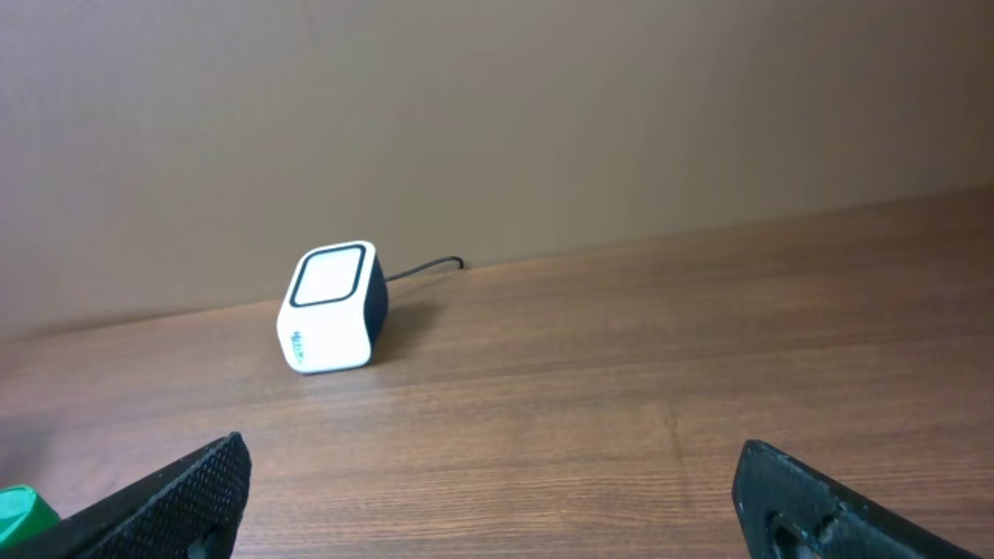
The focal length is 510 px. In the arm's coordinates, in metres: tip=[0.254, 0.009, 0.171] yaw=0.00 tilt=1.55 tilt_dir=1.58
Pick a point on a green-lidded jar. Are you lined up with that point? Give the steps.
Green-lidded jar: pixel (28, 517)
Spot straight below the gripper: below the picture
Gap right in the picture: about -0.276 m
Gap up in the picture: about 0.113 m
Picture right, in the arm's axes = (cos(yaw), sin(yaw)) = (cos(0.00), sin(0.00)) = (1.000, 0.000)
Picture up, in the arm's axes = (-sin(yaw), cos(yaw)) = (0.000, 1.000)
Move = gap right * picture right + gap up * picture up = -0.276 * (1.000, 0.000) + 0.113 * (0.000, 1.000) = (-0.276, 0.113) m
Target = tip + move = (0.254, 0.009) + (-0.276, 0.113) = (-0.022, 0.122) m
Length of the move = sqrt((-0.276)^2 + 0.113^2) = 0.298 m
Lined up (within 0.02 m)? 0.298 >= 0.02, so no
